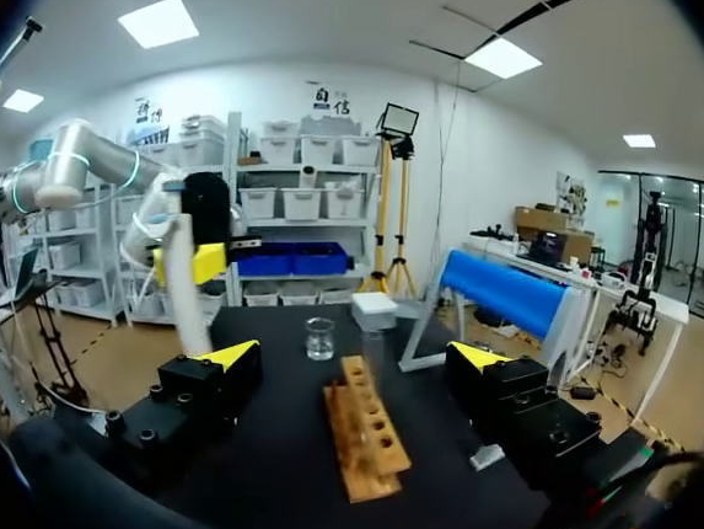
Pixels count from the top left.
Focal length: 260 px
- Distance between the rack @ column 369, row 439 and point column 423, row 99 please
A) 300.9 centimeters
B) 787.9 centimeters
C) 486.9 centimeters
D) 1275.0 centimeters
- A)
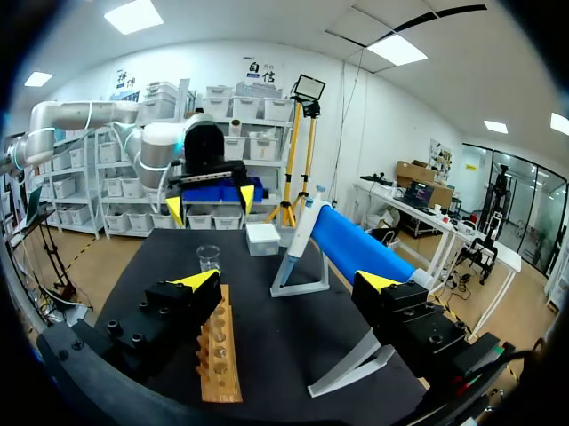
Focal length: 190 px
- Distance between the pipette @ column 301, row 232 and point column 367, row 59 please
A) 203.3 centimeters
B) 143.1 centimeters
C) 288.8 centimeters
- C)
